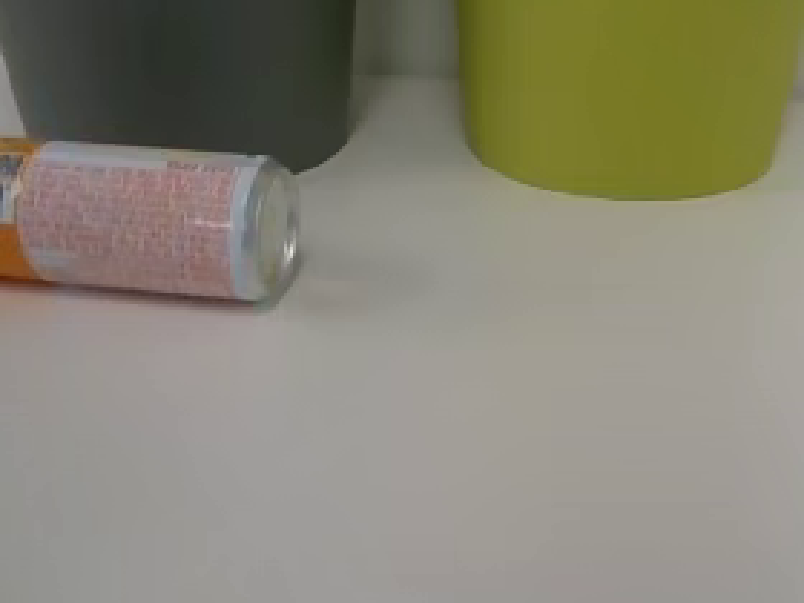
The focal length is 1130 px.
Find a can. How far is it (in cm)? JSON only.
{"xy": [58, 213], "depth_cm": 39.5}
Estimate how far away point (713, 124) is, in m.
0.506
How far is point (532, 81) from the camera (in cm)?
50.4
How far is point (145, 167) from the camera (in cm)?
39.6
